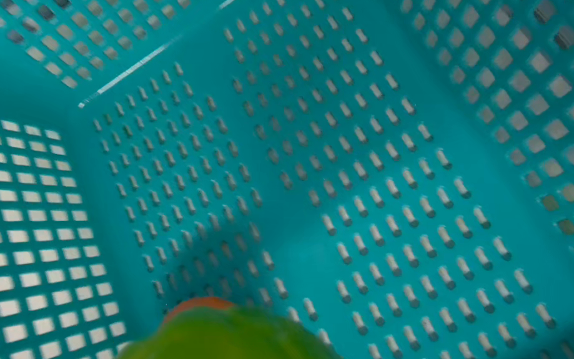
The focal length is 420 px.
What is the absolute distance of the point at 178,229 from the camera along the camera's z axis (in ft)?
0.759

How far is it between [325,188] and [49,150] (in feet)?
0.514

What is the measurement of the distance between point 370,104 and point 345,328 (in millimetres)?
106

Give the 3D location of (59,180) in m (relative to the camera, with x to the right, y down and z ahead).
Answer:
(-0.129, 0.001, 0.222)

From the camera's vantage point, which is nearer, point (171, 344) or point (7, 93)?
point (171, 344)

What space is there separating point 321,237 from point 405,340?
0.190ft

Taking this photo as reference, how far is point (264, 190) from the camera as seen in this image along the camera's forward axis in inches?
8.96

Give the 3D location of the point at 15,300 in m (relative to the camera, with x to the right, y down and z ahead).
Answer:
(-0.119, 0.050, 0.170)

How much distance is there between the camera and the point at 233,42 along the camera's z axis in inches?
9.63

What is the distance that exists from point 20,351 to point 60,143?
0.116 meters

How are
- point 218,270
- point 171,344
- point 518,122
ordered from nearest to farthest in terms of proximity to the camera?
point 171,344 → point 518,122 → point 218,270

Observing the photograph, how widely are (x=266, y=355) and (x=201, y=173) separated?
0.543 feet

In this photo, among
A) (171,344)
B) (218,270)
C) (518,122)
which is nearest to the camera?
(171,344)

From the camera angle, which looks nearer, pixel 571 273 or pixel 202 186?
pixel 571 273

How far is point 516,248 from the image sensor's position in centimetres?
20.5

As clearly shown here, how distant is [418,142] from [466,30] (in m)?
0.053

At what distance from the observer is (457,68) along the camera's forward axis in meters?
0.206

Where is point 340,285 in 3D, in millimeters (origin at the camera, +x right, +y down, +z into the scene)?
(24, 49, 214)

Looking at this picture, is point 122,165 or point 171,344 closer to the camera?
point 171,344

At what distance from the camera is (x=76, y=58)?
0.231 m

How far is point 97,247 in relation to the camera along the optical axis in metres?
0.223

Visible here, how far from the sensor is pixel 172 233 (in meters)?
0.231

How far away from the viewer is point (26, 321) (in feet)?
0.558
